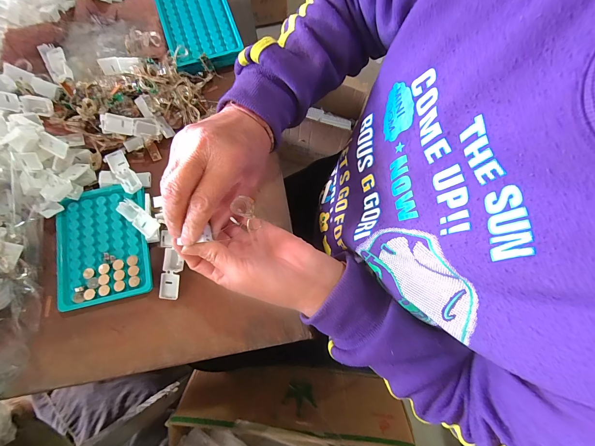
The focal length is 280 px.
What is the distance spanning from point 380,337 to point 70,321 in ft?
1.06

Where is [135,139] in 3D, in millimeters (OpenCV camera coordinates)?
(-196, -101, 343)

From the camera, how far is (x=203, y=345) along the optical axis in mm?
298

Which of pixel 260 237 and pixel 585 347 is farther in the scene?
pixel 260 237

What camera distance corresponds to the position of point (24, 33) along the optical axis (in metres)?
0.35

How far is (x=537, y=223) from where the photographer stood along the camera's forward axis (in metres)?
0.16

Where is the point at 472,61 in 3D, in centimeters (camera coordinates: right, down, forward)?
(10.9, -10.1, 17.7)

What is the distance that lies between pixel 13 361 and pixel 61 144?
229mm

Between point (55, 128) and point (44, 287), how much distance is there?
18.3 centimetres

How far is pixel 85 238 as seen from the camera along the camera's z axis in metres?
0.32

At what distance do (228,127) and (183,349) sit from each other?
22.9 cm

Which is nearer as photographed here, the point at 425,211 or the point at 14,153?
the point at 425,211

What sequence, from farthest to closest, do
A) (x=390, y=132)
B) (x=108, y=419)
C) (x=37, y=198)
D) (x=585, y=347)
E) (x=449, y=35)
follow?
1. (x=108, y=419)
2. (x=37, y=198)
3. (x=390, y=132)
4. (x=449, y=35)
5. (x=585, y=347)

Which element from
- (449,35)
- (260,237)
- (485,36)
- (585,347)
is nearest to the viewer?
(585,347)

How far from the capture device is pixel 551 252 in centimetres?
14.3

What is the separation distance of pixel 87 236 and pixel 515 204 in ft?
1.31

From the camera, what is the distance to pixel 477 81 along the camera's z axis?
0.561 ft

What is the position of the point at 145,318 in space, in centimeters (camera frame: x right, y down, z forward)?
(-16.5, 10.4, 30.8)

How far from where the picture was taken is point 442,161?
8.02 inches

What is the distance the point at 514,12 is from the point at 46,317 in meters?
0.47

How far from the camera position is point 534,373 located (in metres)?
0.16

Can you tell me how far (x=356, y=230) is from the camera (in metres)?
0.26

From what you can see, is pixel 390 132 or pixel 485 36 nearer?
pixel 485 36
